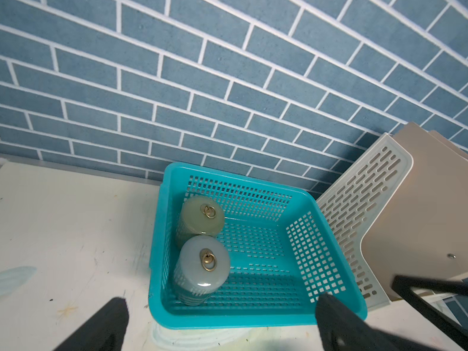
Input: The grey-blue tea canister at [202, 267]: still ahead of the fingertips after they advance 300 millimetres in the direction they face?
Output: no
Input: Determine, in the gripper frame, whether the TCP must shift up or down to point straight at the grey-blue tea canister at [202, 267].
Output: down
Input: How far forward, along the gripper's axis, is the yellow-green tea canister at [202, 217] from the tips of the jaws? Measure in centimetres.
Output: 22.3 centimetres
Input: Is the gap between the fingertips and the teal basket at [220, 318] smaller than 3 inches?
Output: no
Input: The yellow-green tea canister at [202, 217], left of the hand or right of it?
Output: left
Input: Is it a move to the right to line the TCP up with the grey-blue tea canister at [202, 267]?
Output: no
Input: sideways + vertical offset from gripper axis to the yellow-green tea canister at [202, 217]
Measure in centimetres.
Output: left by 3.3 centimetres, down by 11.4 centimetres
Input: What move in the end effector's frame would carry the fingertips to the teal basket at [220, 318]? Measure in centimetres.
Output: left by 0.1 centimetres, down by 15.9 centimetres, forward by 8.8 centimetres
